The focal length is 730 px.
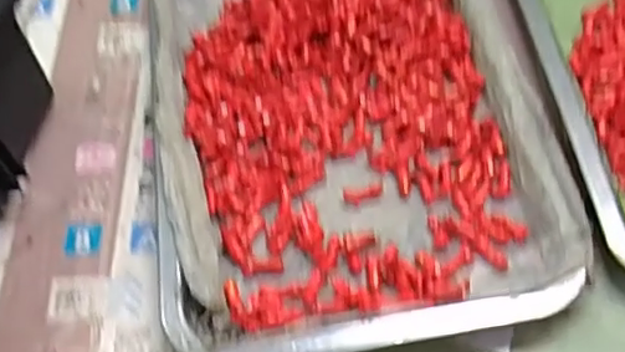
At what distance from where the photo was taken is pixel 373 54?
0.452m

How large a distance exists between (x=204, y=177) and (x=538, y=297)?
0.191 meters

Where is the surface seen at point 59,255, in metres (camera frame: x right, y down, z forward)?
(-0.138, 0.044, 0.403)

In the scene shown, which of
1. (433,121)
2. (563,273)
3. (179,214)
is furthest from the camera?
(433,121)

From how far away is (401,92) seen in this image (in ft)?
1.445

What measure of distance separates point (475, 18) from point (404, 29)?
4.4 cm

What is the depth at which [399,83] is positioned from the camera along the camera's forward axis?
17.44 inches

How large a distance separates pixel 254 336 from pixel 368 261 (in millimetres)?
70

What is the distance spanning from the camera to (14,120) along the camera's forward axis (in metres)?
0.425

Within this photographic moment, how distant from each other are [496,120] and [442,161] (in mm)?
41

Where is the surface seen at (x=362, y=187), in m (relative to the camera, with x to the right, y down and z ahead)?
(0.028, 0.006, 0.403)

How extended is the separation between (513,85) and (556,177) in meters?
0.067

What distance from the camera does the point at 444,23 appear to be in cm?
46.2

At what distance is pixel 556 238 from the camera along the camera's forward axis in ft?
1.190

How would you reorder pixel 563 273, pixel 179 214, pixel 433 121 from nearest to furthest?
pixel 563 273
pixel 179 214
pixel 433 121

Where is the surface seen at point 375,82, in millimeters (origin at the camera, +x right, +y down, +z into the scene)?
(39, -56, 446)

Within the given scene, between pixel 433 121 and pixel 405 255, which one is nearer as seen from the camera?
pixel 405 255

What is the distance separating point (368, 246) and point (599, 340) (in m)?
0.122

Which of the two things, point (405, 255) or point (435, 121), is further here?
point (435, 121)

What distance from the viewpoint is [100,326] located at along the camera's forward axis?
1.231 feet

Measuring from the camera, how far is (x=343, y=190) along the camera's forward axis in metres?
0.404

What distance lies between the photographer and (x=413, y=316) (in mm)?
349

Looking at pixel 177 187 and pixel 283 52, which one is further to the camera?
pixel 283 52
